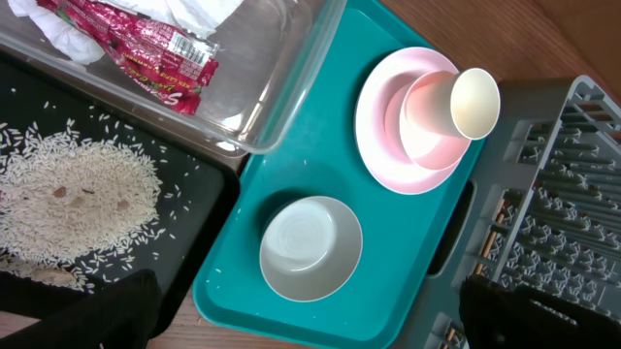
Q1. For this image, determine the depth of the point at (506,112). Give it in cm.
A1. approximately 45.8 cm

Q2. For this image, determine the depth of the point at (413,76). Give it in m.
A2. approximately 0.403 m

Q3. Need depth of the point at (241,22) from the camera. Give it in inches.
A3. approximately 12.6 in

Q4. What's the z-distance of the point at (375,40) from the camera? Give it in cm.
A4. approximately 38.8 cm

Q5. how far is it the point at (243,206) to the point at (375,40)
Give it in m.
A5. approximately 0.258 m

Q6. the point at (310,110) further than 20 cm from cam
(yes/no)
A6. yes

